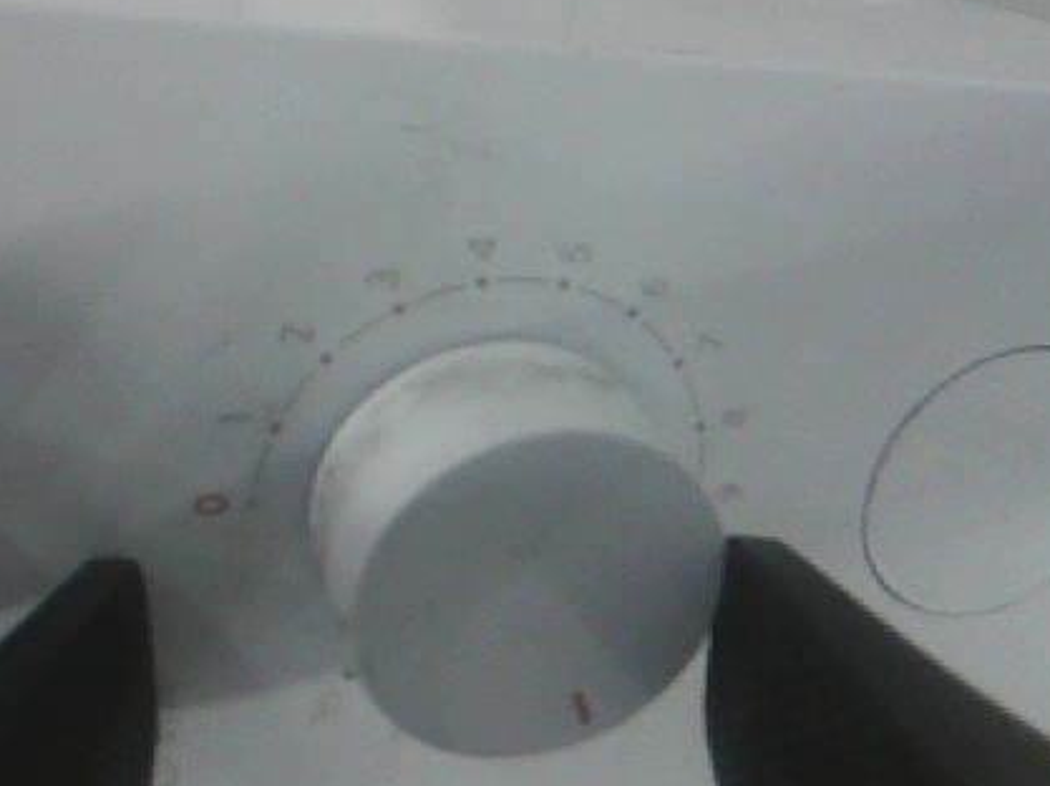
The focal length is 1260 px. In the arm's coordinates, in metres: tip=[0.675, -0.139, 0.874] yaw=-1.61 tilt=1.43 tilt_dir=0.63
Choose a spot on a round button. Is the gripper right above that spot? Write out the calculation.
Round button: pixel (998, 477)
Where the gripper would land: (491, 651)
Error right in the image ≈ 0.003 m
Error up in the image ≈ 0.023 m
Image right, in the arm's axes = (cos(yaw), sin(yaw)) = (cos(-1.61), sin(-1.61)) = (-0.039, -0.999)
Image up, in the arm's axes = (-sin(yaw), cos(yaw)) = (0.999, -0.039)
Move = error right × image right + error up × image up = 0.003 × (-0.039, -0.999) + 0.023 × (0.999, -0.039) = (0.023, -0.004) m
New position = tip + move = (0.675, -0.139) + (0.023, -0.004) = (0.698, -0.143) m
Distance to move = √(0.023² + (-0.004)²) = 0.023 m
Lined up (within 0.02 m)? 0.023 ≥ 0.02, so no
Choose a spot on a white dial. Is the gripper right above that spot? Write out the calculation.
White dial: pixel (514, 575)
Where the gripper would land: (491, 651)
Error right in the image ≈ 0.012 m
Error up in the image ≈ 0.004 m
Image right, in the arm's axes = (cos(yaw), sin(yaw)) = (cos(-1.61), sin(-1.61)) = (-0.039, -0.999)
Image up, in the arm's axes = (-sin(yaw), cos(yaw)) = (0.999, -0.039)
Move = error right × image right + error up × image up = 0.012 × (-0.039, -0.999) + 0.004 × (0.999, -0.039) = (0.004, -0.012) m
New position = tip + move = (0.675, -0.139) + (0.004, -0.012) = (0.679, -0.151) m
Distance to move = √(0.004² + (-0.012)²) = 0.013 m
Lined up (within 0.02 m)? 0.013 < 0.02, so yes
